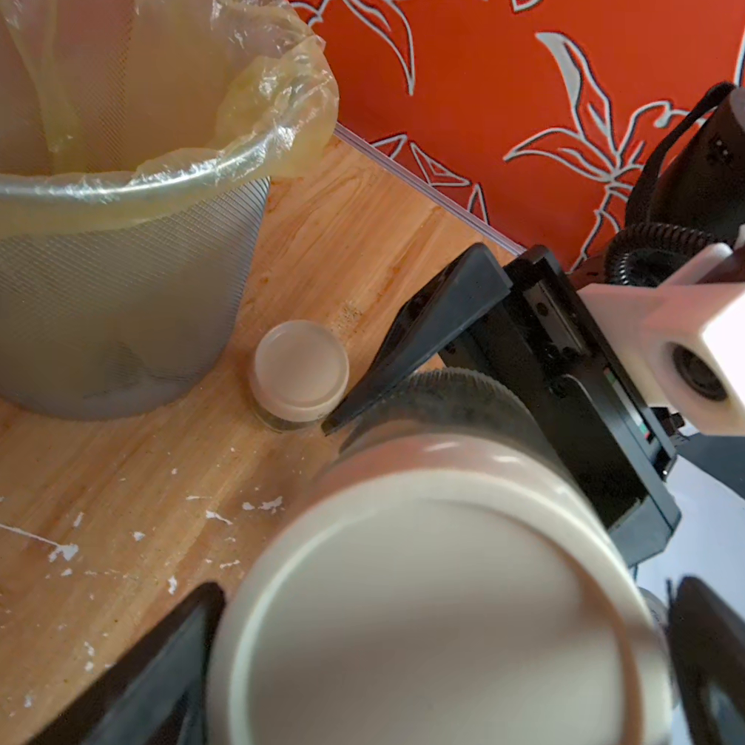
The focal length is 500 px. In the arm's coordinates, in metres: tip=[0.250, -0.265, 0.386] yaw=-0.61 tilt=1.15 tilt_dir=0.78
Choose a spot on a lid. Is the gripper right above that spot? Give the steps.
Lid: pixel (442, 623)
Spot straight below the gripper: (445, 604)
Gap right in the picture ~ -0.005 m
Gap up in the picture ~ -0.005 m
Picture right, in the arm's axes = (cos(yaw), sin(yaw)) = (cos(-0.61), sin(-0.61)) = (0.820, -0.573)
Picture up, in the arm's axes = (-sin(yaw), cos(yaw)) = (0.573, 0.820)
Move = gap right * picture right + gap up * picture up = -0.005 * (0.820, -0.573) + (-0.005) * (0.573, 0.820) = (-0.007, -0.001) m
New position = tip + move = (0.250, -0.265) + (-0.007, -0.001) = (0.243, -0.266) m
Length of the move = sqrt((-0.007)**2 + (-0.001)**2) = 0.007 m
Lined up (within 0.02 m)? 0.007 < 0.02, so yes
